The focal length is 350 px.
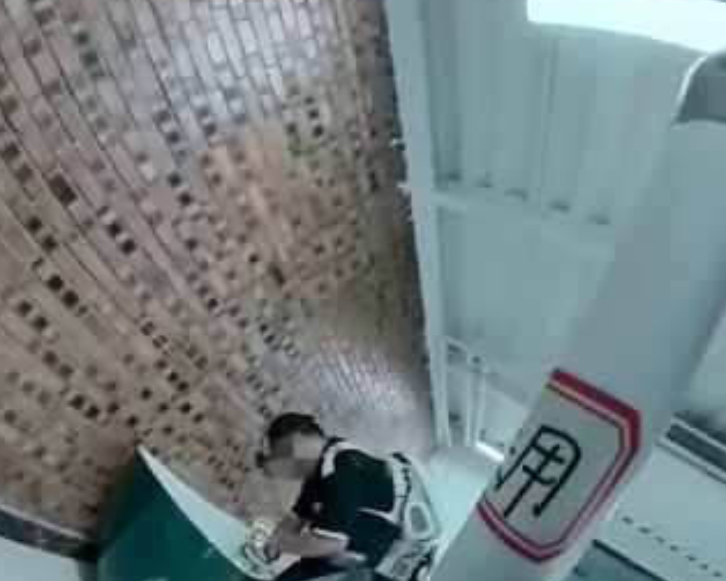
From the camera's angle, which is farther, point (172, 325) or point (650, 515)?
point (650, 515)

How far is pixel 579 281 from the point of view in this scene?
6.353 ft

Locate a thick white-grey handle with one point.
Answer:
(569, 466)

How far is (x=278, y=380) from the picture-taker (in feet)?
5.64

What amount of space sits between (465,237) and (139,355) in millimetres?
2044

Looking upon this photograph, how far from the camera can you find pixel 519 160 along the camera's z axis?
73.63 inches

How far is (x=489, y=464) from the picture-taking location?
3767 mm

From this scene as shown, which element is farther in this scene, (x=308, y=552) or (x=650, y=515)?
(x=650, y=515)

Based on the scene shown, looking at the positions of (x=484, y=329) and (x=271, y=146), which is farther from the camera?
(x=484, y=329)

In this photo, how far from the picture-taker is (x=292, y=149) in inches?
54.33

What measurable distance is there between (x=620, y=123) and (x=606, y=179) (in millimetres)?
290

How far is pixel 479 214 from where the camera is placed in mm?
2046

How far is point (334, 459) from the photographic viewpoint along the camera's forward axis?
1103 mm

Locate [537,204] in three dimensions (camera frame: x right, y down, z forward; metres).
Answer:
(0.971, -0.532, 1.898)

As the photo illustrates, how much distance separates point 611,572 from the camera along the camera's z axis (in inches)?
104.67

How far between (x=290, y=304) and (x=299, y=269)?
0.16 m

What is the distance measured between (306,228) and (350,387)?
110.8 cm

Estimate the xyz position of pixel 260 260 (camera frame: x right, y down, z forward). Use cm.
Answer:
(-41.2, -12.8, 144.5)
